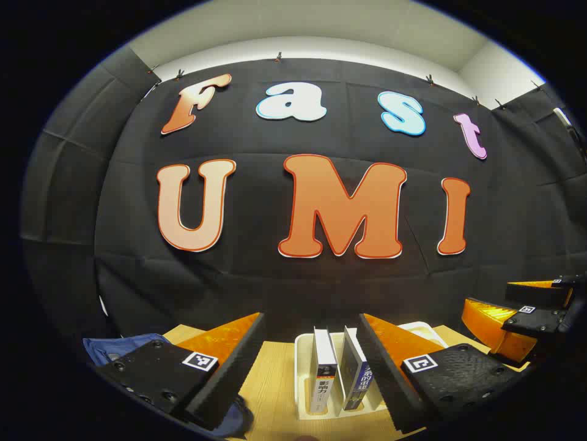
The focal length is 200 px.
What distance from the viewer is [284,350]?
1.775 ft

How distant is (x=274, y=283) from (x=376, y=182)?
0.45m

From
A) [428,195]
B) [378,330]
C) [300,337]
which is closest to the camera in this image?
[378,330]

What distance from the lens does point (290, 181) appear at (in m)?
0.54

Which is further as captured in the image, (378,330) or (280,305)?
(280,305)

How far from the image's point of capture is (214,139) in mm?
566

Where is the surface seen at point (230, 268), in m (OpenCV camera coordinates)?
(-0.199, 0.167, 0.571)

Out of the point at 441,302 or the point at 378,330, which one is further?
the point at 441,302

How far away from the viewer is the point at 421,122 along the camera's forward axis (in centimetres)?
51.9

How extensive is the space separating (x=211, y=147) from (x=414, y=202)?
669 millimetres

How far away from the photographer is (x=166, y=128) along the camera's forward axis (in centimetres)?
59.0

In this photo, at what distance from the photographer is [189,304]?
23.74 inches

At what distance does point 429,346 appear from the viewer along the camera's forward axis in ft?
0.21

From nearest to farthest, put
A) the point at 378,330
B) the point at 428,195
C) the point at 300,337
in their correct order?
the point at 378,330, the point at 300,337, the point at 428,195

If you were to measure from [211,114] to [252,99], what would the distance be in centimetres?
16.1

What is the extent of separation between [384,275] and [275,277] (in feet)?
1.10

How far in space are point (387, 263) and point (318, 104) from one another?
0.63 meters

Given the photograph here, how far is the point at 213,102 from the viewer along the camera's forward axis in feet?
1.90

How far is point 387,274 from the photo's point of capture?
1.753ft

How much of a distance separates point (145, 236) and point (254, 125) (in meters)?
0.59

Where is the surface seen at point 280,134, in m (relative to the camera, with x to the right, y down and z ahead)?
(-0.045, -0.300, 0.550)

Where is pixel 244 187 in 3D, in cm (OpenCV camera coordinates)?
(-14.4, -11.0, 55.0)

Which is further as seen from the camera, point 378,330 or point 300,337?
point 300,337
